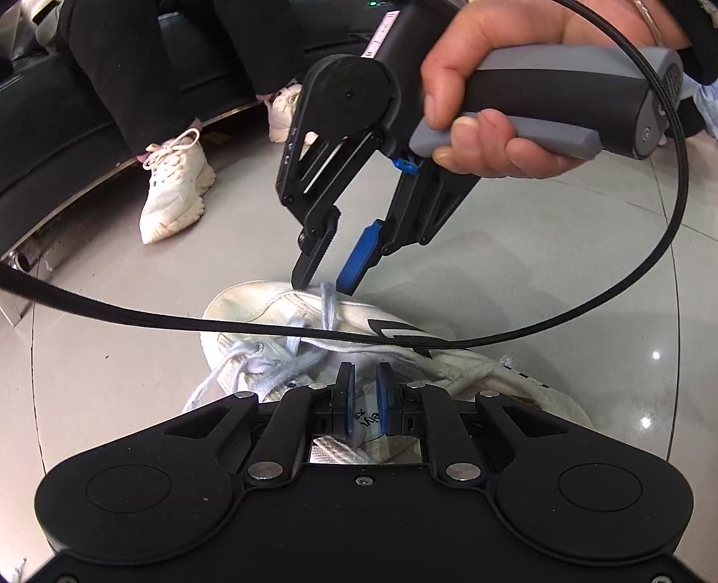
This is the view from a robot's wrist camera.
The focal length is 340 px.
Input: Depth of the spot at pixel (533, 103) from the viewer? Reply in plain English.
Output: Relative to the camera, the spot at pixel (533, 103) sits at a depth of 10.1 centimeters.
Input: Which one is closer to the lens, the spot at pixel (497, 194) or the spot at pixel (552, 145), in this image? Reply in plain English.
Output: Weighing the spot at pixel (497, 194) against the spot at pixel (552, 145) for camera distance, the nearer is the spot at pixel (552, 145).
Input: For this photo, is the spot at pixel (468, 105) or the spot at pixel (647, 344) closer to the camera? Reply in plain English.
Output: Of the spot at pixel (468, 105) and the spot at pixel (647, 344), the one in front from the camera's view is the spot at pixel (468, 105).
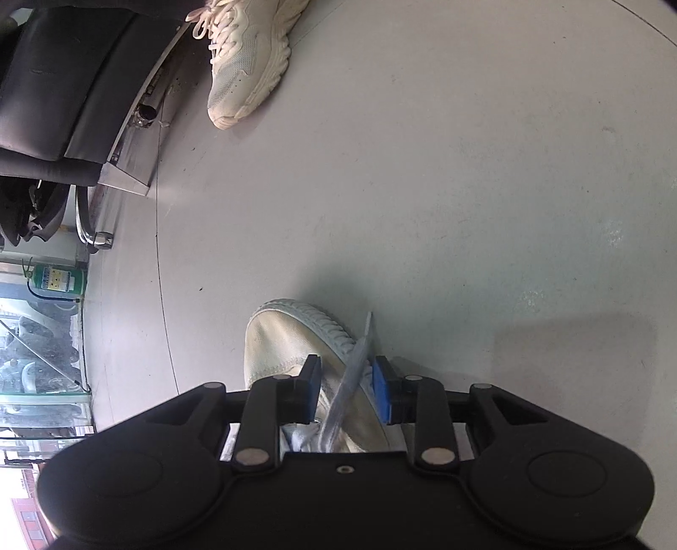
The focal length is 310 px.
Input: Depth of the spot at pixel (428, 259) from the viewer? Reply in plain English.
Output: Relative to the camera, the spot at pixel (428, 259) sits at a depth of 16.1 centimeters.
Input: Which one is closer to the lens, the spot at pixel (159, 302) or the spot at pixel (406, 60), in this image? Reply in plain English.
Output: Weighing the spot at pixel (159, 302) against the spot at pixel (406, 60) for camera distance, the nearer is the spot at pixel (406, 60).
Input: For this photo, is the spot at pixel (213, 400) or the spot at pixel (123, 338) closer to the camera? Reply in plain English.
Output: Of the spot at pixel (213, 400) and the spot at pixel (123, 338), the one in front from the camera's view is the spot at pixel (213, 400).
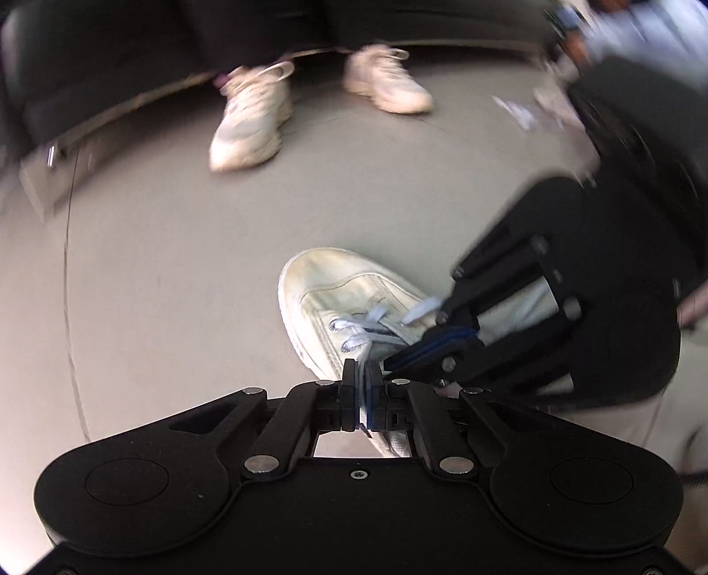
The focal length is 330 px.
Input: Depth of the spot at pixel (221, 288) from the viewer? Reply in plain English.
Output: Relative to the camera, the spot at pixel (221, 288) sits at a depth of 27.5 centimeters.
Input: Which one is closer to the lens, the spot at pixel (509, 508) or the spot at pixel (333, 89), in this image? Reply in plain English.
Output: Weighing the spot at pixel (509, 508) against the spot at pixel (333, 89) for camera distance, the nearer is the spot at pixel (509, 508).
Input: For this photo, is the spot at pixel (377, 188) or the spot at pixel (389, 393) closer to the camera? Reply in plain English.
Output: Of the spot at pixel (377, 188) and the spot at pixel (389, 393), the one in front from the camera's view is the spot at pixel (389, 393).
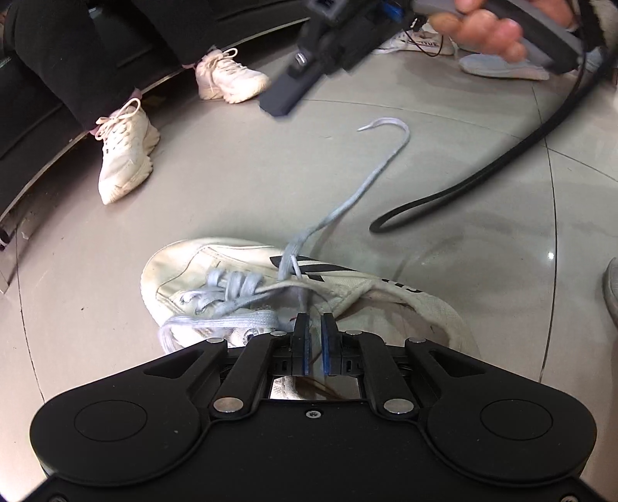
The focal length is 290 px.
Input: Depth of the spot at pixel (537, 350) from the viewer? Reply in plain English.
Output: Relative to the camera, the spot at pixel (537, 350) sits at a depth of 15.1 centimeters.
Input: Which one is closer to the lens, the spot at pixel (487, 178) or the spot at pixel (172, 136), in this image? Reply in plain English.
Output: Weighing the spot at pixel (487, 178) against the spot at pixel (172, 136) for camera distance, the nearer is the spot at pixel (487, 178).
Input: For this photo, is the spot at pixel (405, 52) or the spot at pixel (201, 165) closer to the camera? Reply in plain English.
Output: Of the spot at pixel (405, 52) and the spot at pixel (201, 165), the one in front from the camera's view is the spot at pixel (201, 165).
